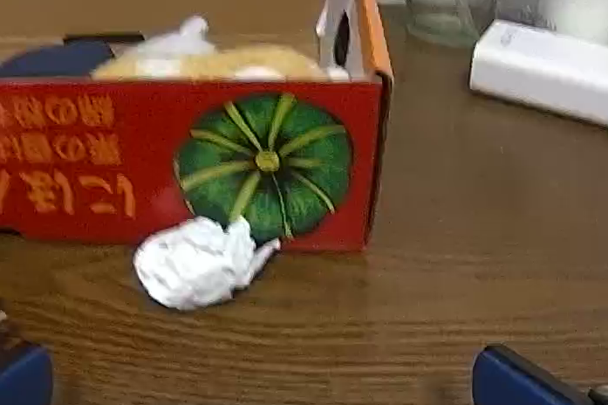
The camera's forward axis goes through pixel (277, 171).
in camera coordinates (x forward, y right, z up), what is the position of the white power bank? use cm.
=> (32.0, 18.1, 6.0)
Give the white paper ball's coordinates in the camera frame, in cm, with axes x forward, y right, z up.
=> (21.3, -2.2, -2.2)
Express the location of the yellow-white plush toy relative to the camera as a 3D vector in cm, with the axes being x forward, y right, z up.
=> (23.4, -1.9, 4.9)
